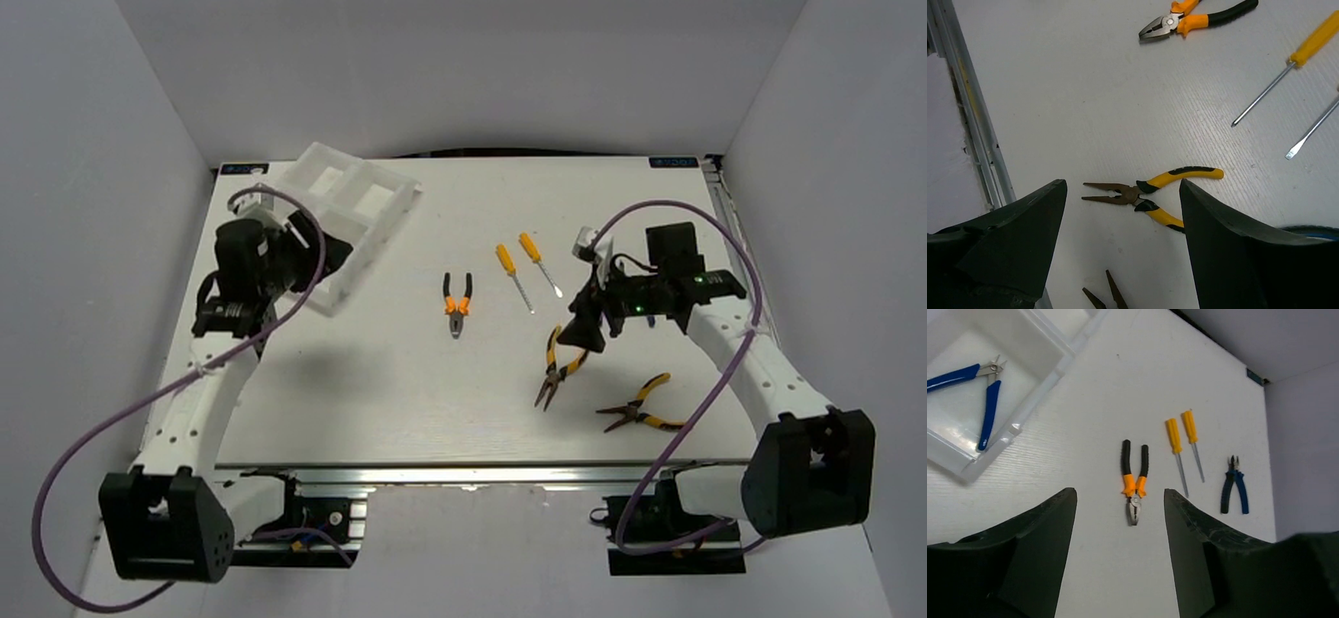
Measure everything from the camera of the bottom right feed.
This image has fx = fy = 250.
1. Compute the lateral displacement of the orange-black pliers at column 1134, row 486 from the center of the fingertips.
Right by 14 millimetres
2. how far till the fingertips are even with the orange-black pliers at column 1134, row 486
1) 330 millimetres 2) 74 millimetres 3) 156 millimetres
3
